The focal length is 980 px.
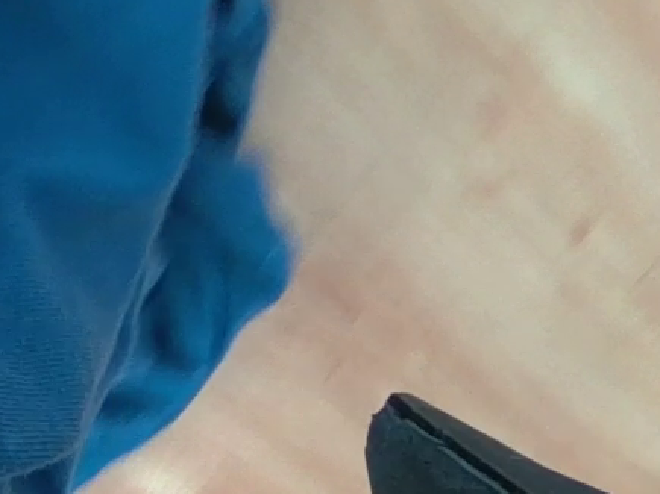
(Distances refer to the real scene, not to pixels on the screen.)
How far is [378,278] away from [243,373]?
52 millimetres

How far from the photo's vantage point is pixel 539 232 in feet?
1.112

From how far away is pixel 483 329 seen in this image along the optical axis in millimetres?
341

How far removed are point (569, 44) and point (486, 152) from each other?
4.0cm

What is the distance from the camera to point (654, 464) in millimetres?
375

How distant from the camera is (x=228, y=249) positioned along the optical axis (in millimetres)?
294

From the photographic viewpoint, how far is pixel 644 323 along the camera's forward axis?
0.360 m

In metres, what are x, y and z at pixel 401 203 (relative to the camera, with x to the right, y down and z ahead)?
(0.020, -0.013, 0.321)

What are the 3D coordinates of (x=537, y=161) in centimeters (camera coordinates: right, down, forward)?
(6.2, -2.6, 33.3)

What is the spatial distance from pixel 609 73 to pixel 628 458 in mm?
134

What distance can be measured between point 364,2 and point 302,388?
12.1cm

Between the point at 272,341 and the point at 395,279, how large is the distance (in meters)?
0.044

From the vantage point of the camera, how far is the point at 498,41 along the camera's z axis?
0.319 m

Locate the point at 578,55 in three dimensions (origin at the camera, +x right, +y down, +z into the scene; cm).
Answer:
(7.2, -5.8, 32.9)

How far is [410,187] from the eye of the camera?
0.321 metres

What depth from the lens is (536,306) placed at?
345mm

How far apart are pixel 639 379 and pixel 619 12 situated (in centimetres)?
12.3

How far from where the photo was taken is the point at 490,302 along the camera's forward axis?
339 mm
